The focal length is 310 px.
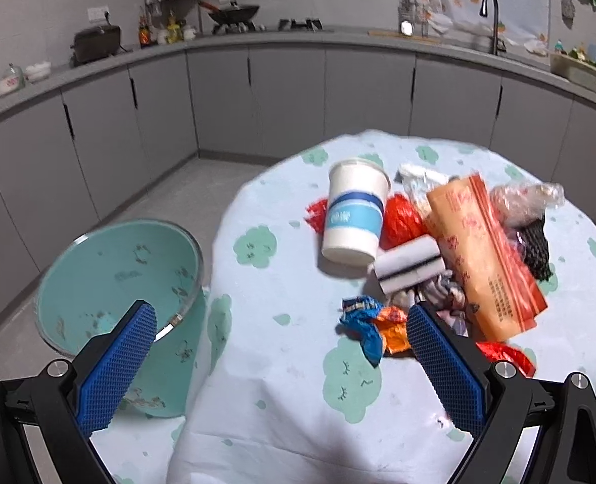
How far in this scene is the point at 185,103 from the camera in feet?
5.258

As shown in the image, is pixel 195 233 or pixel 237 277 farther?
pixel 195 233

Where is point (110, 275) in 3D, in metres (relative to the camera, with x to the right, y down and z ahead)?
(-0.276, 0.055, 0.401)

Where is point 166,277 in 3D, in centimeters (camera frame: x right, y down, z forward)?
(-19.4, 5.5, 43.3)

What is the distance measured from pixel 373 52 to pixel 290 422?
1.443 metres

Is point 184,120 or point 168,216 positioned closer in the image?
point 168,216

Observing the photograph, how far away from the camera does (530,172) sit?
4.098 ft

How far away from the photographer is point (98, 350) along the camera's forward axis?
2.86 inches

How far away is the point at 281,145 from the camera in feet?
5.459

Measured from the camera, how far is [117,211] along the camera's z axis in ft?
4.448

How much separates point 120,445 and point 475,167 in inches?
29.33

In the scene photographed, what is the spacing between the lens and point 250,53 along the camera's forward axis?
4.487 ft

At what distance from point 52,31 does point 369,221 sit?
1.943 meters

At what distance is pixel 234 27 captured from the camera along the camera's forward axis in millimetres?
1495

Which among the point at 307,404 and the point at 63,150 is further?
the point at 63,150

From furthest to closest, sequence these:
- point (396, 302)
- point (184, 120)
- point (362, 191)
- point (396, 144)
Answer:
point (184, 120)
point (396, 144)
point (362, 191)
point (396, 302)

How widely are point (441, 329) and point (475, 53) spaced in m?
1.460

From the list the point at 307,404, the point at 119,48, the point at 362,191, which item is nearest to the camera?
the point at 307,404

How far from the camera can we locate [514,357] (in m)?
0.180

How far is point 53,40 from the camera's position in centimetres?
104.2

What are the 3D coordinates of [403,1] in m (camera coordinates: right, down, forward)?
(0.655, -1.398, 1.359)

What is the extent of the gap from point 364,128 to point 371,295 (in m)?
1.345

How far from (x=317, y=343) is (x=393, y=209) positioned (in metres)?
0.162
